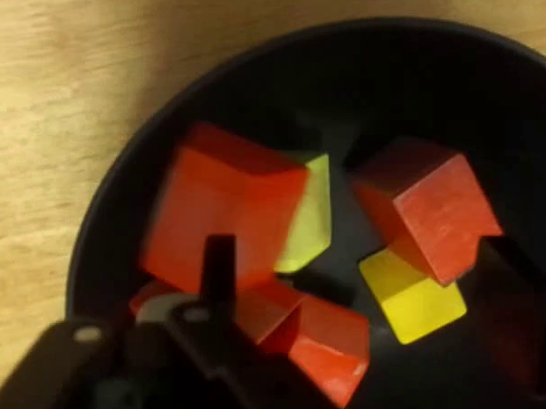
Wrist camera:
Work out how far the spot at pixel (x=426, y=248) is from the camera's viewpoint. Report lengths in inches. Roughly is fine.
8 in

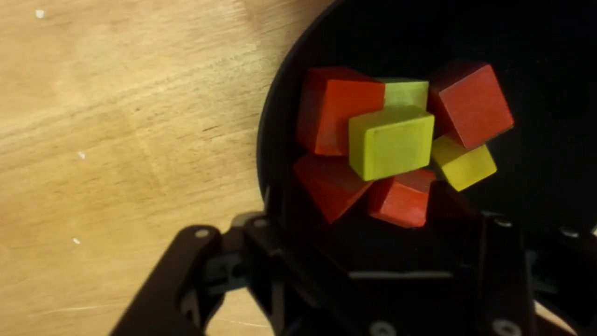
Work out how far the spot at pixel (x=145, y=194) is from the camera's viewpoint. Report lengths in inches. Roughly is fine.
10 in

